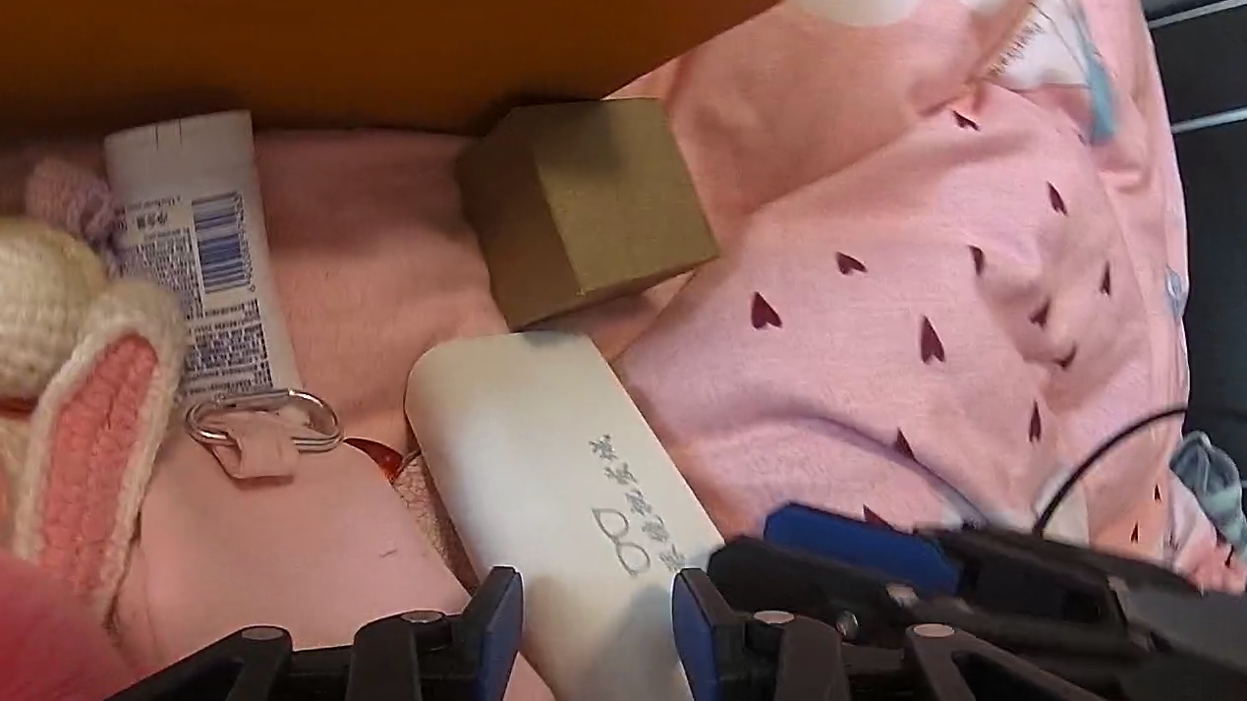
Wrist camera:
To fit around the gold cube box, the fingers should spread 7.1 centimeters.
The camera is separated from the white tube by 16.3 centimeters.
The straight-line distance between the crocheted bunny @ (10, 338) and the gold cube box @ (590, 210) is 15.4 centimeters.
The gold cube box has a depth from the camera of 20.4 centimeters.
